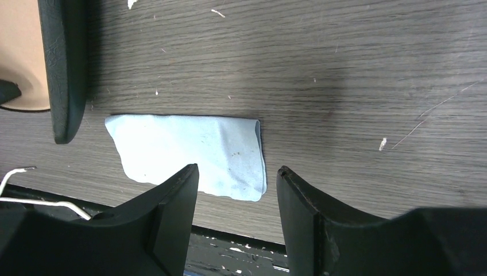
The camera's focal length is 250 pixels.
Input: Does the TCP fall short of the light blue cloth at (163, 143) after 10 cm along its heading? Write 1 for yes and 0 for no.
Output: 0
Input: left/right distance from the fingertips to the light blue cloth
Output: left by 6.1 cm
